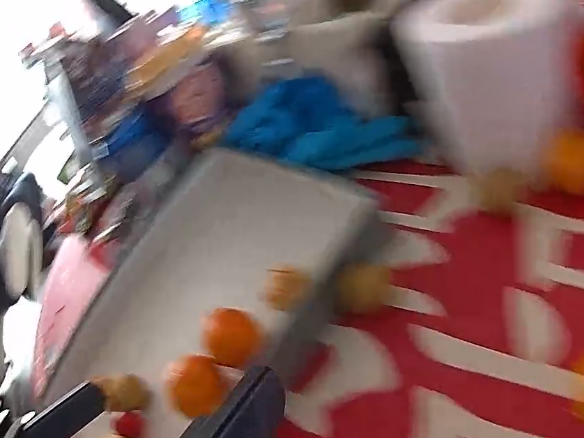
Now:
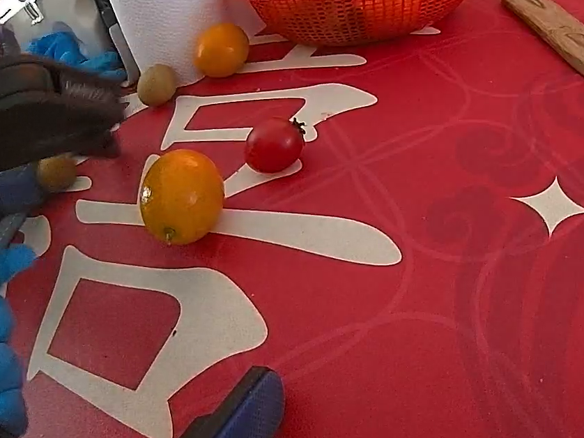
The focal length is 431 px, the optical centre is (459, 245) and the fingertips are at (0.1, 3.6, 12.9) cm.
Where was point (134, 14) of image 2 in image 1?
[468, 106]
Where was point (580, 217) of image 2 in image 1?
out of view
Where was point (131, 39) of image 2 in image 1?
[460, 127]
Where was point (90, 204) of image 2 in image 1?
[445, 339]
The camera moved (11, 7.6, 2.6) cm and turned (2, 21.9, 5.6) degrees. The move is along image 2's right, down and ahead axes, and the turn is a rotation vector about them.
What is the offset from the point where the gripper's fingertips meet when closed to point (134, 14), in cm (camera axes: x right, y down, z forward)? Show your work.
Same point in image 1: (468, 106)
Lens distortion: too large to triangulate
Estimated depth ≈ 17.0 cm
Right of the camera ≈ -19.0 cm
Down from the camera ≈ -13.4 cm
Offset = (right, down, depth) − fingertips = (-19.0, -13.4, 17.0) − (0.1, 3.6, 12.9) = (-19.1, -17.0, 4.1) cm
Is that point where the fingertips would close? no
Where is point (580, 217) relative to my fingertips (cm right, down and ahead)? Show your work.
Same point in image 1: out of view, so can't triangulate
Estimated depth ≈ 14.8 cm
Right of the camera ≈ 4.3 cm
Down from the camera ≈ -1.0 cm
Offset = (right, down, depth) − fingertips = (4.3, -1.0, 14.8) − (0.1, 3.6, 12.9) = (4.2, -4.6, 1.9) cm
Is that point where the fingertips would close? no
